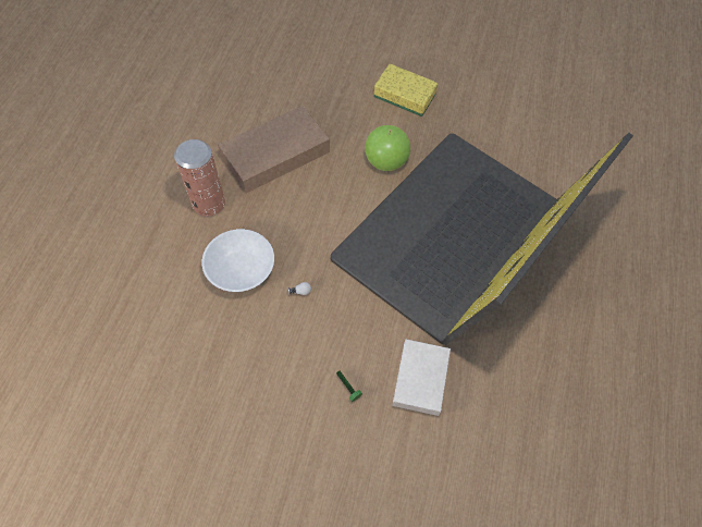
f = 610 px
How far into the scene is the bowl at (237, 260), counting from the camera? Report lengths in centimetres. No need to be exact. 96
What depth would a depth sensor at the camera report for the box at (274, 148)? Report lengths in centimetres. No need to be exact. 102
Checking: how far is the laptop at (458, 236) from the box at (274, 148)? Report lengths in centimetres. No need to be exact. 34
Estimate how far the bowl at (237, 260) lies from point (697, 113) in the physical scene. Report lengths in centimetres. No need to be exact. 89
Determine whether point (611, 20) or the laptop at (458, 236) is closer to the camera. laptop at (458, 236)
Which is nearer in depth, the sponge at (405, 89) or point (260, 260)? point (260, 260)
